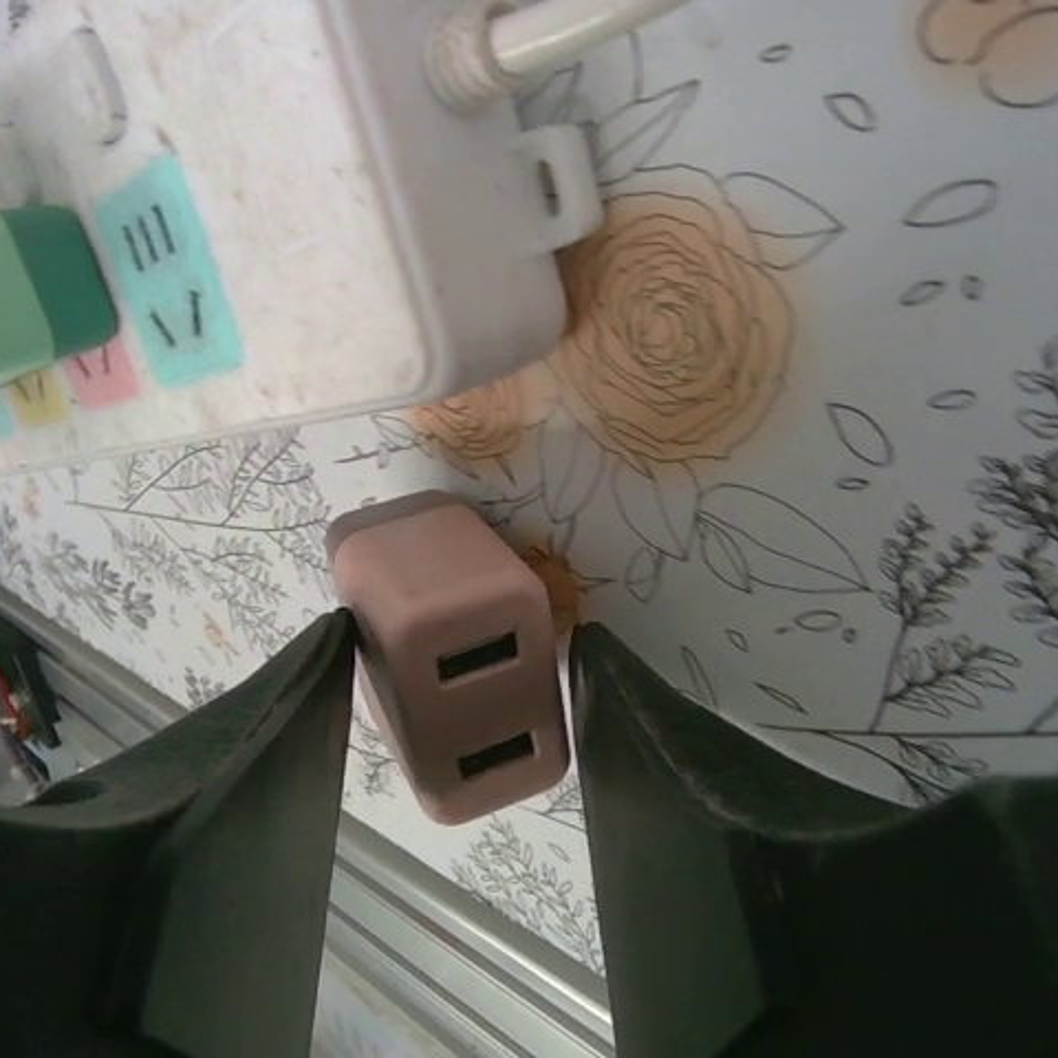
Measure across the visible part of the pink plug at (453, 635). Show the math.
Physical span: about 5.7 cm
Edges: (418, 494), (497, 811)
Apparent span = sqrt((497 - 418)^2 + (811 - 494)^2) = 327 px
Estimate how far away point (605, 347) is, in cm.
12.8
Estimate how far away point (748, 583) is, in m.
0.13
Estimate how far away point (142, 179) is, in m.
0.14
